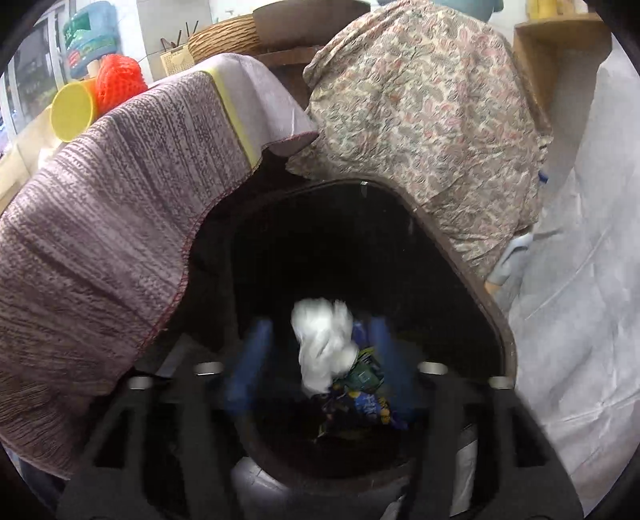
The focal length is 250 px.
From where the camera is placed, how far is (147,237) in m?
0.097

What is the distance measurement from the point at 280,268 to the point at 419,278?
18.3cm

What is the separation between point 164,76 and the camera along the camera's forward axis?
65.3 cm

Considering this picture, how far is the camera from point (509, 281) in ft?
1.253

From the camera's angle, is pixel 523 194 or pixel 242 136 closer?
pixel 242 136

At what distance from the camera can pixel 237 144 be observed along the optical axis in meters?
0.163

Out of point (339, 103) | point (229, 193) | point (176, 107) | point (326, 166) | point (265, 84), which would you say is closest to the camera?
point (176, 107)

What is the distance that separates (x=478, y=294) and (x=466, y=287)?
0.044 feet

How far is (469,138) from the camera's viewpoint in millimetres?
377

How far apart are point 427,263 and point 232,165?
0.199 metres

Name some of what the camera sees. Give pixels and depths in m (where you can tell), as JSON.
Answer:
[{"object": "white crumpled tissue", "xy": [324, 348]}, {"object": "dark trash bin", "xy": [427, 267], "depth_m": 0.234}]

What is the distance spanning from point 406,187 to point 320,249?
291 mm

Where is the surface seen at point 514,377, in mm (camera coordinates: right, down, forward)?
(138, 85, 119)

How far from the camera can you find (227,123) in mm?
149

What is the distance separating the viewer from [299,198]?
28.8 centimetres

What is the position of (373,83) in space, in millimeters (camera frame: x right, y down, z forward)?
(102, -340, 382)

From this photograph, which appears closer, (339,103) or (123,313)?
(123,313)

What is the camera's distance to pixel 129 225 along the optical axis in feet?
0.286
